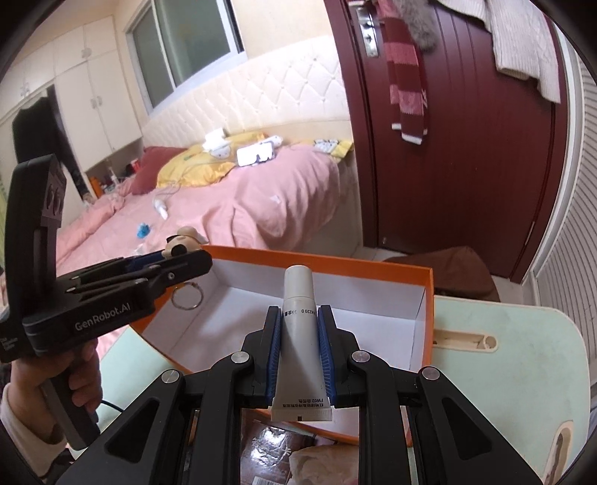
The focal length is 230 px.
Distance of the point at <162, 100> from the lens? Tell me briefly.
The point at <162, 100> is at a depth of 1.141 m.
For the point at <377, 345> and the point at <196, 325>, which is farther from the camera? Answer in a sentence.
Between the point at <196, 325> and the point at <377, 345>, the one that lies farther from the camera is the point at <196, 325>.
Report the depth value at the grey tube seen at <300, 336>. Answer in a sentence.
Looking through the camera, the grey tube seen at <300, 336> is about 0.101 m away.
Camera-to-point at <234, 231> range? Answer in a sentence.
The point at <234, 231> has a depth from the camera of 0.484 m.
Distance, the grey tube seen at <300, 336> to the point at <377, 345>? Answer in a sentence.
The distance of the grey tube seen at <300, 336> from the point at <377, 345> is about 0.114 m.
